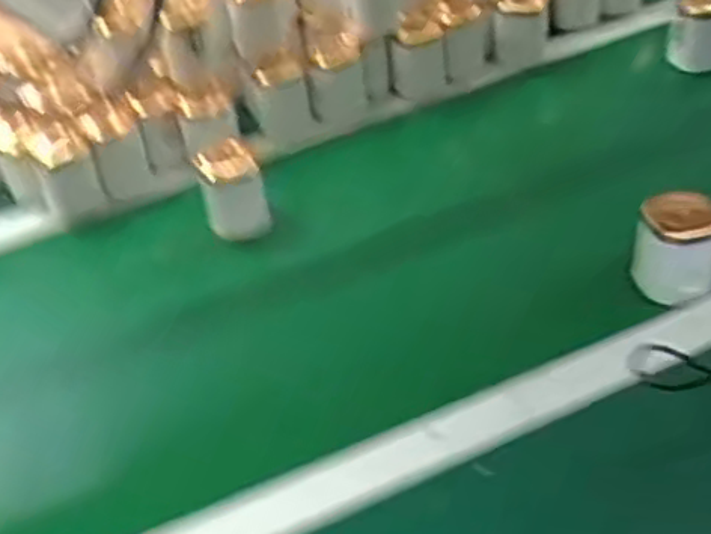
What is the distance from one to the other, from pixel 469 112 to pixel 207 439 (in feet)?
1.536

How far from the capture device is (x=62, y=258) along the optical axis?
2.799ft

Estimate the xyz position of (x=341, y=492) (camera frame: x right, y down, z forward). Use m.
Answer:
(-0.010, 0.157, 0.654)

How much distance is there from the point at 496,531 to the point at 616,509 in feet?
0.268

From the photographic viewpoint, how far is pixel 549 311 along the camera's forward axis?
32.10 inches

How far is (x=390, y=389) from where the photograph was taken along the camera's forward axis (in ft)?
2.553

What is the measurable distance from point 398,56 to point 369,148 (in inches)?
5.04

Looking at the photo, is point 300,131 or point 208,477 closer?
point 208,477

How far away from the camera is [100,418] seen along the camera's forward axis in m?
0.752

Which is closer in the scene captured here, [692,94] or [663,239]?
[663,239]

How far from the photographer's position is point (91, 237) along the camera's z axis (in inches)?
34.57

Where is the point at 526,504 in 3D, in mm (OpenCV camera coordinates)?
(114, 158, 628)

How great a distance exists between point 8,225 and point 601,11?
2.349 feet

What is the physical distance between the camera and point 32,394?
75.7 centimetres

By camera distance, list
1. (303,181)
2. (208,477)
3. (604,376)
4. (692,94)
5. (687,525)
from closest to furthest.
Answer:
(687,525) < (604,376) < (208,477) < (303,181) < (692,94)

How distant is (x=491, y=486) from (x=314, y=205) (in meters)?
0.329

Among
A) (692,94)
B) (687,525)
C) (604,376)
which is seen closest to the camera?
(687,525)

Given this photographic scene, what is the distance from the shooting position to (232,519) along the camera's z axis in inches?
24.77

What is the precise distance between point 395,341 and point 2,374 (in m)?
0.324

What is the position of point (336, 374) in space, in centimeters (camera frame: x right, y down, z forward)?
(-1.5, 8.8, 76.6)

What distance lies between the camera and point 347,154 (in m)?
0.914

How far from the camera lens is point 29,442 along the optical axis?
0.753 meters

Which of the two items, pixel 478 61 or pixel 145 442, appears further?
pixel 478 61
